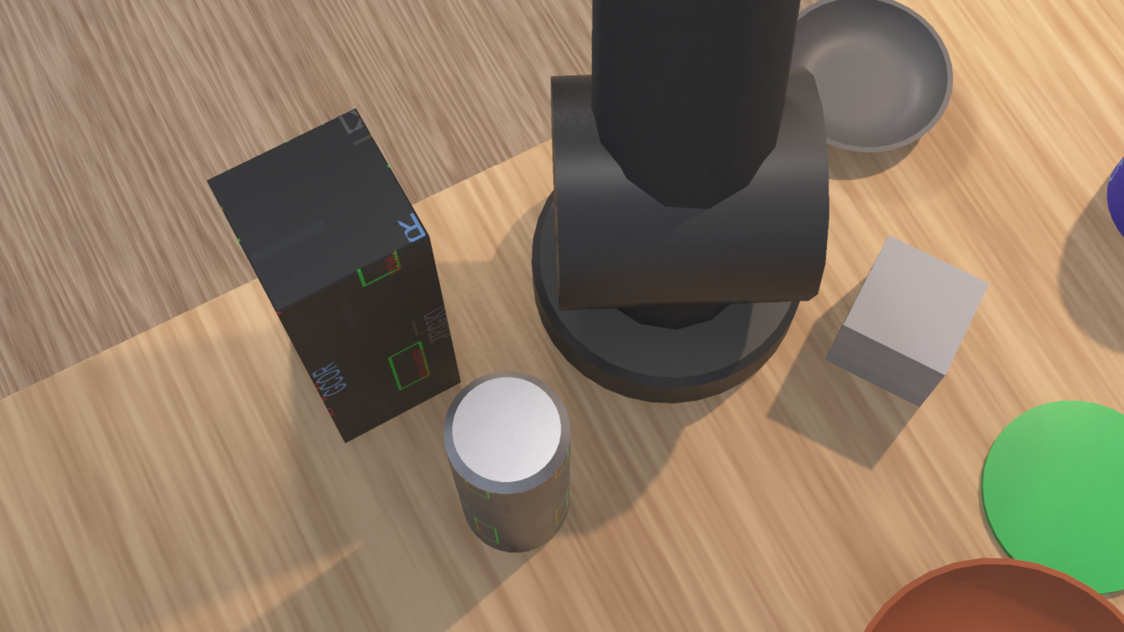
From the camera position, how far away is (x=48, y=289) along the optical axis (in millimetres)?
1511

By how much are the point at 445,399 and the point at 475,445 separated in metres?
0.15

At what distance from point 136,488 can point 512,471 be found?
23.6 centimetres

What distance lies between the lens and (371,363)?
0.67 meters

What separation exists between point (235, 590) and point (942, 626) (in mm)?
342

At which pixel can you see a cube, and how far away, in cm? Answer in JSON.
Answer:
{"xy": [907, 322], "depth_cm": 71.2}

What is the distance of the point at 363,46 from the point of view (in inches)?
63.31

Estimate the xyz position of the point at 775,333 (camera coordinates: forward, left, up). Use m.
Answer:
(0.731, -0.106, -0.009)

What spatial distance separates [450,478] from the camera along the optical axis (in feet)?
2.43

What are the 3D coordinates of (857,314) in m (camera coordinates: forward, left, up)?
(0.713, -0.143, 0.001)

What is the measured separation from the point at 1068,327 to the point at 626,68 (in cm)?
32.5

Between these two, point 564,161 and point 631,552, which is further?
point 631,552

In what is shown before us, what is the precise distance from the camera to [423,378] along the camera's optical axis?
0.72 m

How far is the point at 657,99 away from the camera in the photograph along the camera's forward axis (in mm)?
574

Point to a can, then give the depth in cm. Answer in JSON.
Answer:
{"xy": [510, 459], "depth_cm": 60.6}

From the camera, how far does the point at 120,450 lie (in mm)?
745

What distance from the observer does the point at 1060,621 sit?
70.2 cm

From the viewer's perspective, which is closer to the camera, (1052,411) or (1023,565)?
(1023,565)
